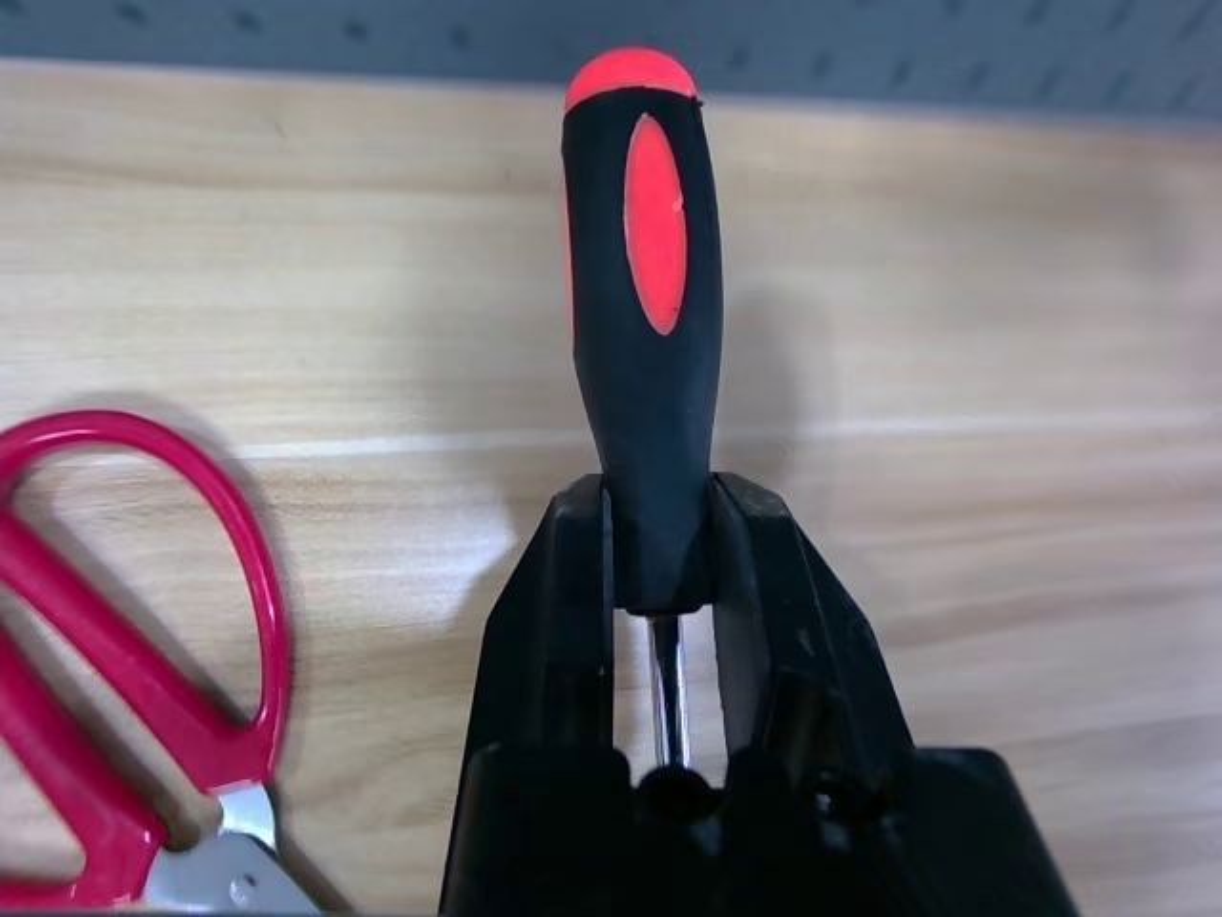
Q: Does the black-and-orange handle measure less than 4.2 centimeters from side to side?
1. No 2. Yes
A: 2.
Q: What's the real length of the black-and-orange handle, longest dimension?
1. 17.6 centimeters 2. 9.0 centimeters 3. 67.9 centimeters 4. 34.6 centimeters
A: 2.
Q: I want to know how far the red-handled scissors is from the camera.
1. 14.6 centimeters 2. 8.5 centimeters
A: 1.
